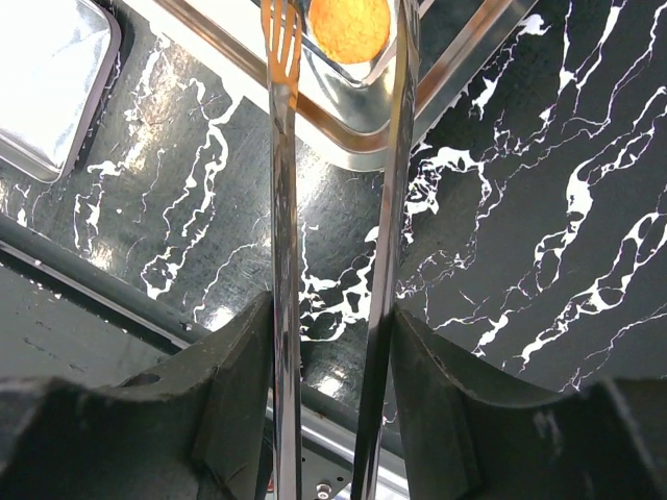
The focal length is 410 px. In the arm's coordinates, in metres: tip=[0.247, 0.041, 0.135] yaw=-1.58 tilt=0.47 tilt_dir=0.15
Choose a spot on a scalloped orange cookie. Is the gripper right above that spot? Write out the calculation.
Scalloped orange cookie: at (350, 28)
Spot straight below the gripper: (351, 206)
Gap right in the picture ≈ 0.000 m
Gap up in the picture ≈ 0.102 m
Picture right, in the arm's axes = (cos(yaw), sin(yaw)) = (cos(-1.58), sin(-1.58)) = (-0.009, -1.000)
Picture up, in the arm's axes = (-sin(yaw), cos(yaw)) = (1.000, -0.009)
Move = gap right · picture right + gap up · picture up = 0.000 · (-0.009, -1.000) + 0.102 · (1.000, -0.009) = (0.102, -0.001) m
New position = tip + move = (0.247, 0.041) + (0.102, -0.001) = (0.349, 0.040) m
Distance to move = √(0.102² + (-0.001)²) = 0.102 m
Lined up (within 0.02 m)? 0.102 ≥ 0.02, so no
